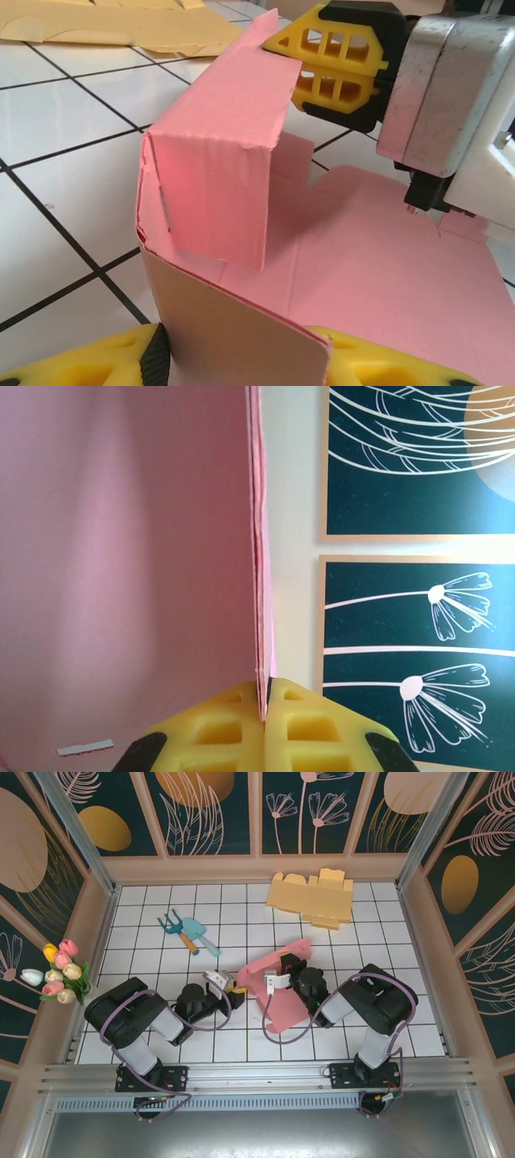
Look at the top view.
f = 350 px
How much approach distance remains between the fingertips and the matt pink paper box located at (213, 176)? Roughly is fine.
3 centimetres
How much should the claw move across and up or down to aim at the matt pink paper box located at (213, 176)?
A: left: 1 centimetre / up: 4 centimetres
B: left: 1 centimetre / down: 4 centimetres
A: left: 1 centimetre / up: 4 centimetres
